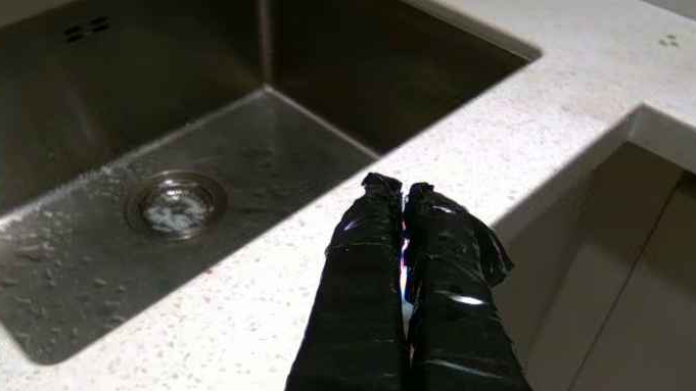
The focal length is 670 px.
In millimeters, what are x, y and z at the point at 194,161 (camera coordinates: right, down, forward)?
(-186, -39, 819)

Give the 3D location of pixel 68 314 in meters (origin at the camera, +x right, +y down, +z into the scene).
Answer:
(-0.274, 0.118, 0.645)

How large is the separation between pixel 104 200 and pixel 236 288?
424 mm

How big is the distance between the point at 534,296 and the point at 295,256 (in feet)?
1.23

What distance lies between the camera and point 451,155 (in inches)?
20.02

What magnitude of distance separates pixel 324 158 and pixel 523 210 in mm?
382

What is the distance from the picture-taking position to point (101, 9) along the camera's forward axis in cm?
71.5

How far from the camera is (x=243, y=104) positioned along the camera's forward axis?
909 mm

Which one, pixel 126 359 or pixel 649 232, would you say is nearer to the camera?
pixel 126 359

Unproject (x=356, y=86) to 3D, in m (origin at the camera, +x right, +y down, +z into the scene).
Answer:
(0.009, -0.129, 0.825)

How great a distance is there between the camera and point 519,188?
1.587 feet

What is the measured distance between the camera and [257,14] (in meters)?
0.87

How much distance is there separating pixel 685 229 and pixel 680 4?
237mm

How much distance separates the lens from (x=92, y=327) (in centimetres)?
63.6

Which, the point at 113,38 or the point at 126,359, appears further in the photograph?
the point at 113,38

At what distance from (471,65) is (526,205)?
0.25 metres

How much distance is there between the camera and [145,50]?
77.5cm

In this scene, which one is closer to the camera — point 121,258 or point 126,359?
point 126,359

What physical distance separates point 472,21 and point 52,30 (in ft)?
1.37

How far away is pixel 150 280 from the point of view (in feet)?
2.24

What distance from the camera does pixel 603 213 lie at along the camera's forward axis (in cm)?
66.1
